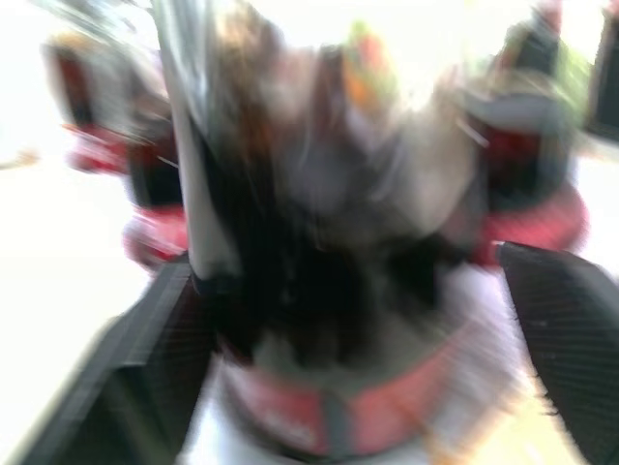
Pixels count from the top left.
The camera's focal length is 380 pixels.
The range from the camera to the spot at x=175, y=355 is 65 millimetres.
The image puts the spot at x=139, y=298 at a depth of 66 millimetres.
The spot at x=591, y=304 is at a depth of 63 millimetres.
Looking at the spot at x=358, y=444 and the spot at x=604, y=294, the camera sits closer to the spot at x=604, y=294.
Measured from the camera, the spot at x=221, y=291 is 77 millimetres away.
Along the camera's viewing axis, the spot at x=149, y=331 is 61 millimetres out.
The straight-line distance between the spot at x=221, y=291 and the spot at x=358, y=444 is 61 millimetres.
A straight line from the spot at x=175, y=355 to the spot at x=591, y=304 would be 70 millimetres long.
